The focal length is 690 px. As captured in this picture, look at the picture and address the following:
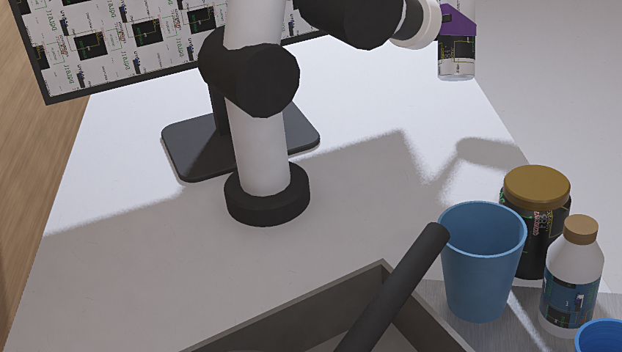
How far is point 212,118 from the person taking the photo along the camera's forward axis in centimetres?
110.3

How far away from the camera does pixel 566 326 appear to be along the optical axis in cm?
68.4

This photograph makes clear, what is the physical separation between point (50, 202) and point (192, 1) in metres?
0.419

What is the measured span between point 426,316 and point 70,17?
57.8 cm

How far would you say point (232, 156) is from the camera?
1.007 meters

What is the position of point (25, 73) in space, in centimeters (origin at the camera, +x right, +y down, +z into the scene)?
(-44.3, -15.9, 106.4)

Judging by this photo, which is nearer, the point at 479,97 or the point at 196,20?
the point at 196,20

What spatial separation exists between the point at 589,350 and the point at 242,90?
436 millimetres

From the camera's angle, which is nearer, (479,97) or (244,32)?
(244,32)

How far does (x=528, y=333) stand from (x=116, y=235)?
0.521m

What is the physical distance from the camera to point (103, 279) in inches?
32.69

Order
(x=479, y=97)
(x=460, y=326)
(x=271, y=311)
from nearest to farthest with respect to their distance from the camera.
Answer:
(x=271, y=311) < (x=460, y=326) < (x=479, y=97)

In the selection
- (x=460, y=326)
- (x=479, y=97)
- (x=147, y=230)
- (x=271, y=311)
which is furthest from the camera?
(x=479, y=97)

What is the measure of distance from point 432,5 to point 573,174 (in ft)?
4.289

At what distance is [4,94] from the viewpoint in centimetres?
97.4

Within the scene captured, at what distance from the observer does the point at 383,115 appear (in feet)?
3.554

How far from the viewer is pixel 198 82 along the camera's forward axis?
123.3 centimetres

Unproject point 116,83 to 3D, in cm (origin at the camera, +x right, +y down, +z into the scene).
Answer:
(-26.6, -12.6, 94.0)

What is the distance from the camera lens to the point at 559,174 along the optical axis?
2.400ft

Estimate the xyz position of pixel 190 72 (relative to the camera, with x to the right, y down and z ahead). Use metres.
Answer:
(-0.223, -0.190, 1.267)

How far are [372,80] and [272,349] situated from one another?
2.038 feet

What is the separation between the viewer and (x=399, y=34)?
86.0 cm

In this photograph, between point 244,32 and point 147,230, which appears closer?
point 244,32
